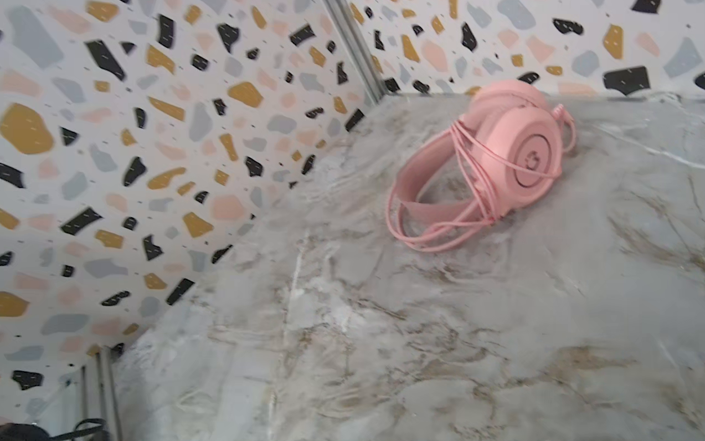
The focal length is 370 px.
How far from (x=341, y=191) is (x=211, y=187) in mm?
273

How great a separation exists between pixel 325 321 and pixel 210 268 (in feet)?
1.12

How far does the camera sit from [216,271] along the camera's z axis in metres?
0.70

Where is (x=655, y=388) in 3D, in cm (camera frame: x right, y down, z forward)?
(21.5, 11.1, 22.9)

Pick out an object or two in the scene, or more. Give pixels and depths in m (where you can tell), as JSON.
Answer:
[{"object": "pink headphones", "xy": [518, 155], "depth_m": 0.368}, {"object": "thin pink cable", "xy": [488, 196]}]

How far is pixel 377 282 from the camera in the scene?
1.498 feet

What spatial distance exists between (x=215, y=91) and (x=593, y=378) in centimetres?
72.8

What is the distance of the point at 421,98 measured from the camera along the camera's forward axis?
74.6 cm

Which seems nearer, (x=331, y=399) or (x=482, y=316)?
(x=482, y=316)

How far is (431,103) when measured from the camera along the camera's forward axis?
0.71 m

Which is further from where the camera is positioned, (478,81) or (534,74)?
(478,81)

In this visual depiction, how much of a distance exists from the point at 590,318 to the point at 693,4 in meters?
0.34

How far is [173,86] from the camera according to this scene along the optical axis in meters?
0.71

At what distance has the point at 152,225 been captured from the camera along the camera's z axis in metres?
0.73

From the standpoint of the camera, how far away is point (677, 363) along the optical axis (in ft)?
0.76

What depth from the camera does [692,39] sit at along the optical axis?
0.38m

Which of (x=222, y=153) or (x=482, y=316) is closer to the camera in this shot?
(x=482, y=316)

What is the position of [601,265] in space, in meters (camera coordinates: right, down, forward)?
(0.229, 0.038, 0.313)
